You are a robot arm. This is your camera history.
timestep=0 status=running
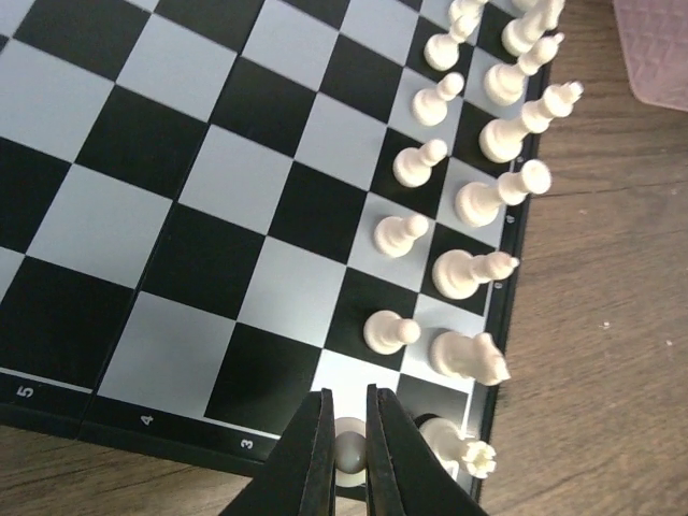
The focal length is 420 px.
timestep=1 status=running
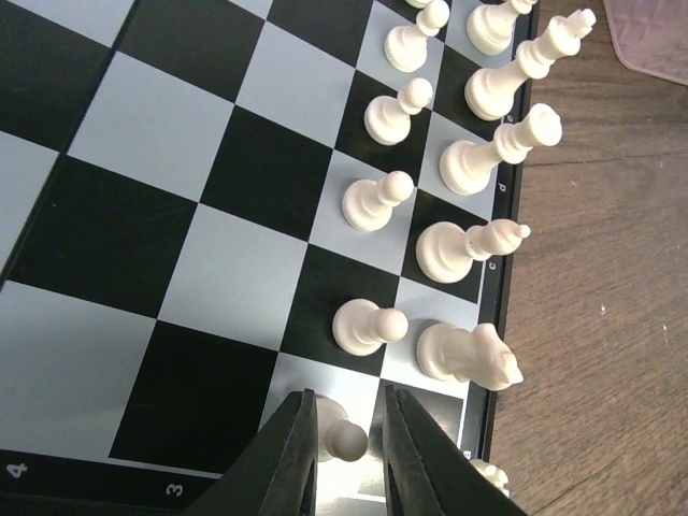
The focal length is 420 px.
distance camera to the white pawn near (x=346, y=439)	10 centimetres
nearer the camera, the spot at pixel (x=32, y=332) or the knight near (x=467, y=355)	The spot at pixel (x=32, y=332)
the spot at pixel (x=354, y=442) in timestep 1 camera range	10 centimetres
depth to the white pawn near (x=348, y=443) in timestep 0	9 centimetres
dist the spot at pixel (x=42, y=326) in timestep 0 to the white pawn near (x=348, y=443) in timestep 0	10 centimetres
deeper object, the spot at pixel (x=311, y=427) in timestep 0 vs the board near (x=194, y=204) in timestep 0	The board near (x=194, y=204) in timestep 0
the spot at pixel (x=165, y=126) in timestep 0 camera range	14 centimetres
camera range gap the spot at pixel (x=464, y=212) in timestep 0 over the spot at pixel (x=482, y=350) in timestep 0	3 centimetres
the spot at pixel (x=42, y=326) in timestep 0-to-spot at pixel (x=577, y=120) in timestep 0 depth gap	12 centimetres
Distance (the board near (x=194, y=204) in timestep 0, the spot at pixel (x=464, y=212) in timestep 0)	11 centimetres
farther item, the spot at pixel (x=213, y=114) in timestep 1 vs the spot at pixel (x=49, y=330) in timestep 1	The spot at pixel (x=213, y=114) in timestep 1
